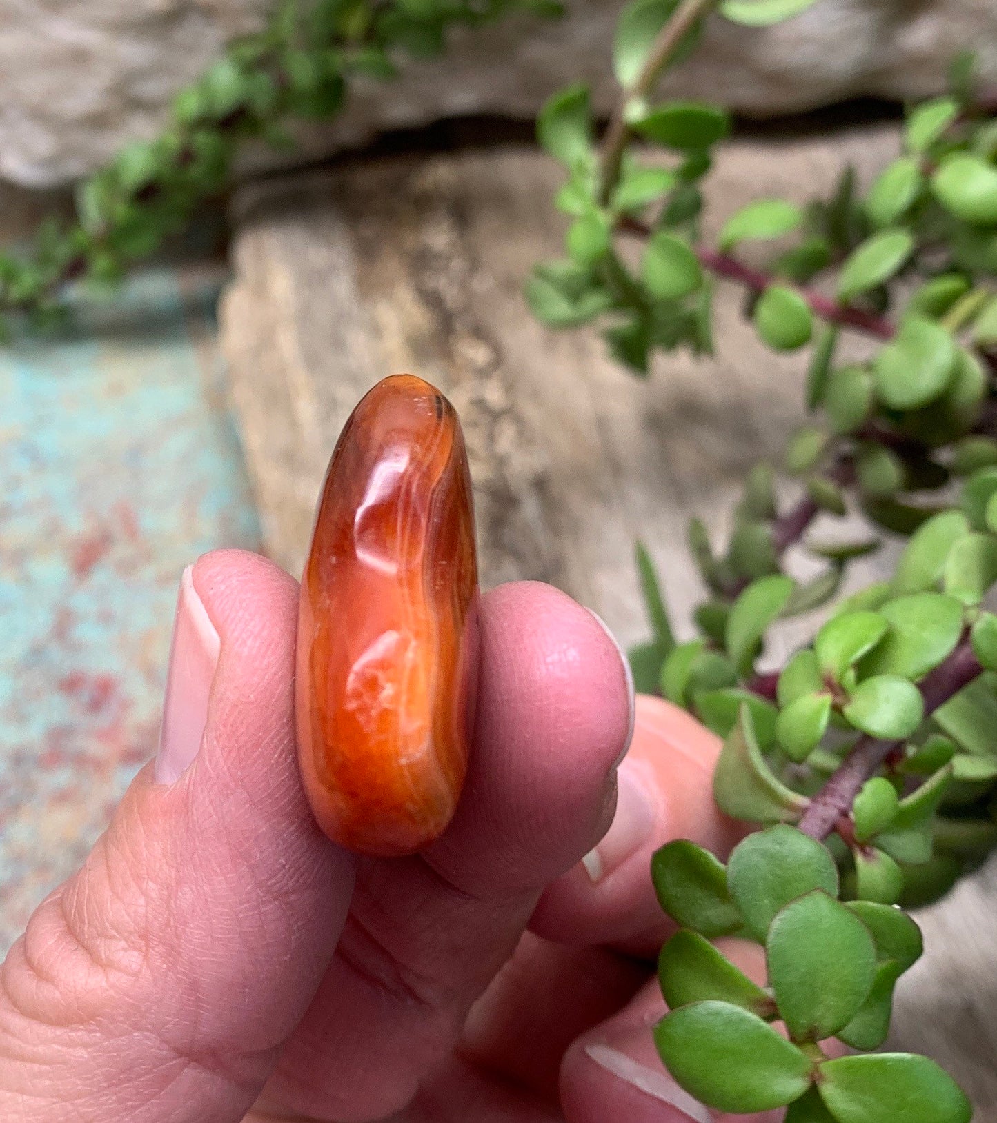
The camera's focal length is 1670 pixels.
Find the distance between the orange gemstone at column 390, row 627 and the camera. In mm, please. Roughly 115 mm.
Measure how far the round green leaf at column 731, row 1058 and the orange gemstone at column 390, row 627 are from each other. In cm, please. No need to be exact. Roughly 4 cm.
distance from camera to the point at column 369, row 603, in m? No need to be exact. Roughly 0.12 m.
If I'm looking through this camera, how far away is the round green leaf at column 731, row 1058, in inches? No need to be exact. Roughly 5 in.
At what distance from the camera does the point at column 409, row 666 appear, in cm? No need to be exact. Roughly 11 cm.
